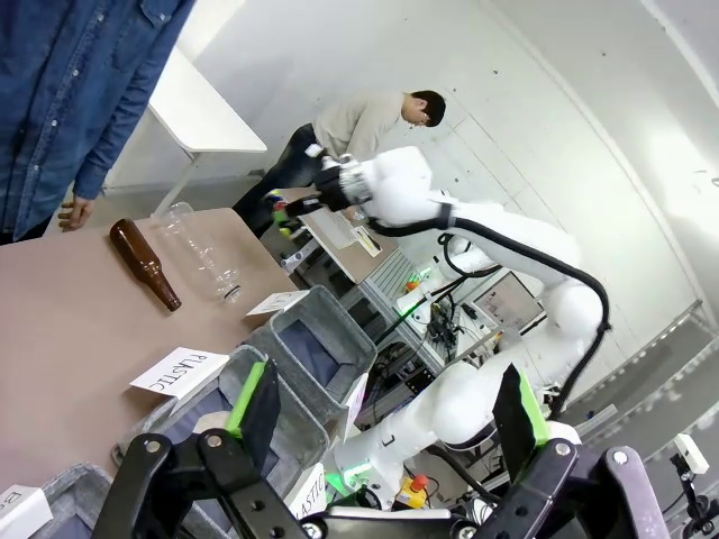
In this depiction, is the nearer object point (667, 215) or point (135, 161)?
point (135, 161)

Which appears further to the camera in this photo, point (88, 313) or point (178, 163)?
point (178, 163)

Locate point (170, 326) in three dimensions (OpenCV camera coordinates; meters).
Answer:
(-0.332, 0.089, 0.660)

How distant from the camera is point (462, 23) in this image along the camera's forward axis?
2783 mm

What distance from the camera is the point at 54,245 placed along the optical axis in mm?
545

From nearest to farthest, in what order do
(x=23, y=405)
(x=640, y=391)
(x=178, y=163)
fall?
(x=23, y=405), (x=178, y=163), (x=640, y=391)

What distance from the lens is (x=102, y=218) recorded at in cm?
193.9

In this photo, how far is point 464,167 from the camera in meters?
3.150

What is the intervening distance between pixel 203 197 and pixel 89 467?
2812 millimetres

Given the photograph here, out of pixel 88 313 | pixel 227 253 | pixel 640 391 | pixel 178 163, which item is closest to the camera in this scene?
pixel 88 313

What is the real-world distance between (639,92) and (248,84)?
110.74 inches

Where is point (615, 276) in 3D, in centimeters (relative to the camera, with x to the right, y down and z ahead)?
(213.0, 1.0, 294.1)

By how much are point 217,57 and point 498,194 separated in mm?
2303

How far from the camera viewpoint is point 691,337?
8.573 feet

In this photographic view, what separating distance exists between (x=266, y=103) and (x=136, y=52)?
243.1 centimetres

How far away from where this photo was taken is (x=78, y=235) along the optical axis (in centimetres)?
60.1

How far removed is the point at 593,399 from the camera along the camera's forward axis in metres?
3.068

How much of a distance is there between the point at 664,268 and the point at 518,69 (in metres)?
2.051

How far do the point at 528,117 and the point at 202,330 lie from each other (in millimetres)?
3006

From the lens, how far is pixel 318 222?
1.975 metres

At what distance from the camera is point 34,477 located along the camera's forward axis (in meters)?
0.320

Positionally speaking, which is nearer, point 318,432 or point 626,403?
point 318,432

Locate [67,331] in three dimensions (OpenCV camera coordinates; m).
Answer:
(-0.426, 0.082, 0.485)
